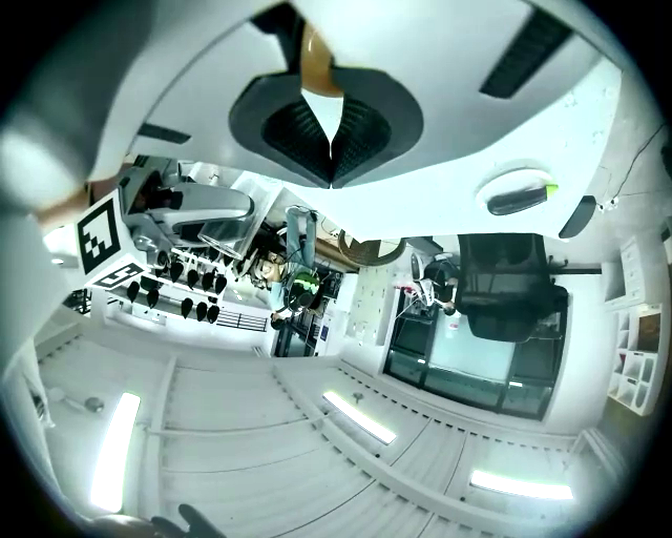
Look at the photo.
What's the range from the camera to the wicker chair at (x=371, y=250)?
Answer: 4.5 feet
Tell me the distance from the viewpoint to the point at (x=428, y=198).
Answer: 1.1 feet
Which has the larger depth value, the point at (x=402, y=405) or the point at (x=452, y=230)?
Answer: the point at (x=402, y=405)
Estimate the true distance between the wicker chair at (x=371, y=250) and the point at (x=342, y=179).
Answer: 4.4 feet
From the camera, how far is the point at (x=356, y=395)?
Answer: 6.9 feet
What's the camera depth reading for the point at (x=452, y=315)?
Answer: 7.5 feet
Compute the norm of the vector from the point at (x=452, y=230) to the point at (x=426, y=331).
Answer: 11.2 feet
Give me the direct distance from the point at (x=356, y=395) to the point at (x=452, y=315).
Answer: 6.8 feet
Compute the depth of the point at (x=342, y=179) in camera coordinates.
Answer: 0.2 feet
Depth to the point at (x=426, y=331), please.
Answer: 9.9 feet
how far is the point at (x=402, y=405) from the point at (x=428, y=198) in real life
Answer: 12.5 feet
